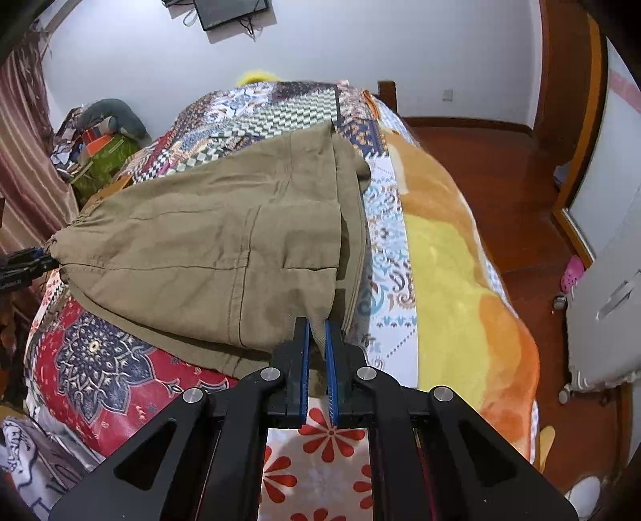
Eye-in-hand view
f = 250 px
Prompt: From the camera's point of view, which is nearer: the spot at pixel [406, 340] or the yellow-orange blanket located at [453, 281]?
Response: spot at pixel [406, 340]

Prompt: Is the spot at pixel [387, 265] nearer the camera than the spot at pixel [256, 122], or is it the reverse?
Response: spot at pixel [387, 265]

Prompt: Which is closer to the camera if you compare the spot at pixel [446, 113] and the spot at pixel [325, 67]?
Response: spot at pixel [325, 67]

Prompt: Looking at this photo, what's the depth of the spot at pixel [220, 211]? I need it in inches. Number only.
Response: 7.1

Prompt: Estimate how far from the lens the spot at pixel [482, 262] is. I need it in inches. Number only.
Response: 9.2

